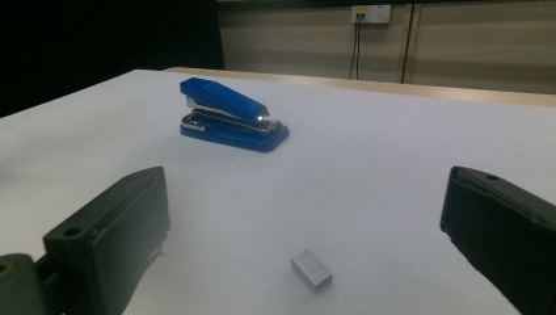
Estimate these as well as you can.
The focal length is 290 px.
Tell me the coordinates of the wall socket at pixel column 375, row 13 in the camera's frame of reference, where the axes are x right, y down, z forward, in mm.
447, -653, 1294
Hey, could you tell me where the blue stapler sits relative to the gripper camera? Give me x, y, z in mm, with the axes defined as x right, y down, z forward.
-58, -40, 320
